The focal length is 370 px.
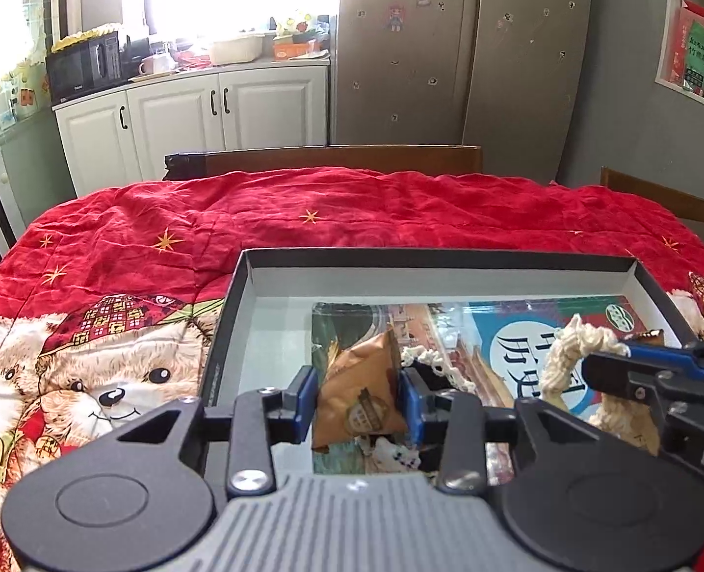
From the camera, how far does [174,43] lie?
1302 millimetres

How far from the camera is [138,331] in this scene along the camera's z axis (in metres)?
0.219

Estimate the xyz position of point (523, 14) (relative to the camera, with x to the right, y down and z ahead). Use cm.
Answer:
(56.6, -90.9, 86.7)

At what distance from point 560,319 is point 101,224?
1.413ft

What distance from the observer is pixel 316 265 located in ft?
0.765

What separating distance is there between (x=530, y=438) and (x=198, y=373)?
18.6cm

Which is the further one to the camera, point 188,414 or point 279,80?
point 279,80

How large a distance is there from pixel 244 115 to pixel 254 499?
1.588 meters

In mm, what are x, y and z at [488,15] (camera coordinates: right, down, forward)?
(436, -875, 879)

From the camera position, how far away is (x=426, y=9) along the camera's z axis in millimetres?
873

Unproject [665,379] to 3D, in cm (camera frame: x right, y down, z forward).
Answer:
(11.3, 3.4, 9.2)

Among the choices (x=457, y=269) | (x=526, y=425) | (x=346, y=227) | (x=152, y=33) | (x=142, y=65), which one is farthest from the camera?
(x=152, y=33)

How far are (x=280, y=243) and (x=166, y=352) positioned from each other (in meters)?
0.133

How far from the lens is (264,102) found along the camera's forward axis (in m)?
1.352

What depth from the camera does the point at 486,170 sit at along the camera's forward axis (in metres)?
1.239

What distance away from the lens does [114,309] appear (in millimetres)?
233

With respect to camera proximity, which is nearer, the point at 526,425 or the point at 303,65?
the point at 526,425

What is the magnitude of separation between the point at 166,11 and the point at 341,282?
6.736 ft

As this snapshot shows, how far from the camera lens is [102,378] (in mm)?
188

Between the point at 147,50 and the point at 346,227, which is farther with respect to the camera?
the point at 147,50

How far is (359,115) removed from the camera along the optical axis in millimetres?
1106

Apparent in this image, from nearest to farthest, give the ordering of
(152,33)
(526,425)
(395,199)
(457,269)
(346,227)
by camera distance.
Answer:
(526,425)
(457,269)
(346,227)
(395,199)
(152,33)

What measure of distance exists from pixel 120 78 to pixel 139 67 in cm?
13.6
